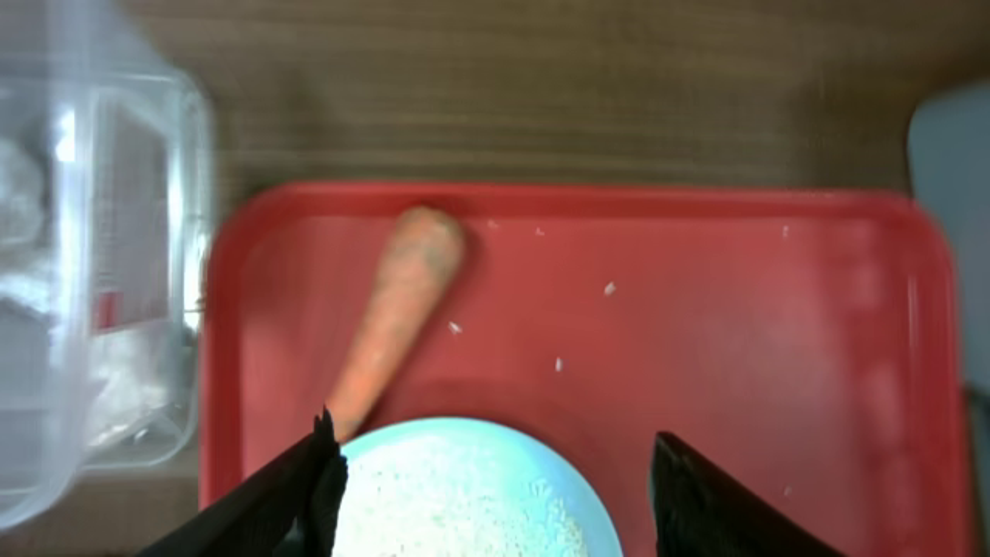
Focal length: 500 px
<question>If the hand keeps moving straight where it points, how far until the fingertips are level with the orange carrot at pixel (424, 248)?</question>
<answer>13.9 centimetres</answer>
<question>Distance, please: fingertips to the red serving tray at pixel (764, 345).</question>
<answer>24.9 centimetres</answer>
<question>Do we move right or left to line up with the orange carrot at pixel (424, 248)?</question>
<answer>left</answer>
